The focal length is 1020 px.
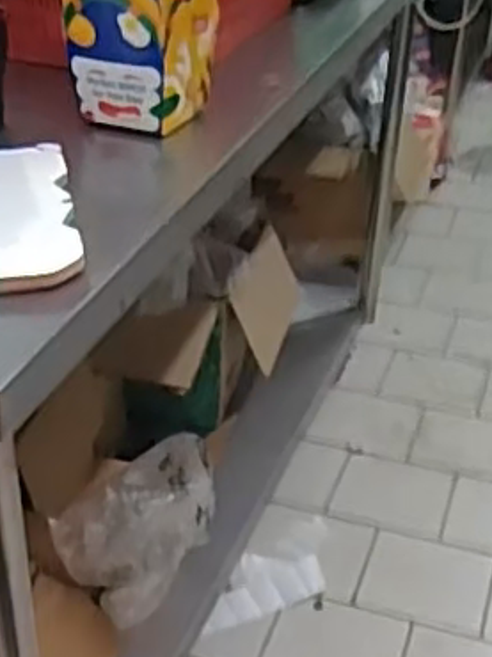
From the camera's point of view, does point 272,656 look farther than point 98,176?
Yes

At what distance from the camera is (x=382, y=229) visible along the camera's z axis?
7.290 ft

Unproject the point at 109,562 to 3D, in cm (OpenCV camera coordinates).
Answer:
(-14.9, 25.4, 108.5)

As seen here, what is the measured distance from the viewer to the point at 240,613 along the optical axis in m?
1.592

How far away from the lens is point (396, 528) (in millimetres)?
1808

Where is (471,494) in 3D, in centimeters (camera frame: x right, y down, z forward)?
(41.8, 30.9, 189.9)

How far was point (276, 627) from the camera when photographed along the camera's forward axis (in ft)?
5.180

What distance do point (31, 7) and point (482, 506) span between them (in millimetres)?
1188

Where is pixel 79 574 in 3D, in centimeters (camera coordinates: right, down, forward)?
(-18.5, 27.1, 109.7)

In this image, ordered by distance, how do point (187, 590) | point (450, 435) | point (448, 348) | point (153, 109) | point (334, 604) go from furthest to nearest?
point (448, 348) → point (450, 435) → point (334, 604) → point (187, 590) → point (153, 109)

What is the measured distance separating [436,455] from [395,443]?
8.4cm

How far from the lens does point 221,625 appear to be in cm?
156.7

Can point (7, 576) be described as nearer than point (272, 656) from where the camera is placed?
Yes

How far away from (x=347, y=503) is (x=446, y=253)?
3.667 feet

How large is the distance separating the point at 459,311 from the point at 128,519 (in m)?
1.648

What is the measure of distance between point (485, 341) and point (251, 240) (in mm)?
830

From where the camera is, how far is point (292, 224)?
8.083 feet

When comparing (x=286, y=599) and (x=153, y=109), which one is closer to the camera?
(x=153, y=109)

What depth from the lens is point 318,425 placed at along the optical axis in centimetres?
206.7

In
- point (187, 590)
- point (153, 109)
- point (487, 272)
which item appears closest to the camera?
point (153, 109)

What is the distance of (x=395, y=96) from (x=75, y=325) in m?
1.520

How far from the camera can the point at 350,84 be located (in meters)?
2.279

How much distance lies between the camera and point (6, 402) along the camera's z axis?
0.610 meters
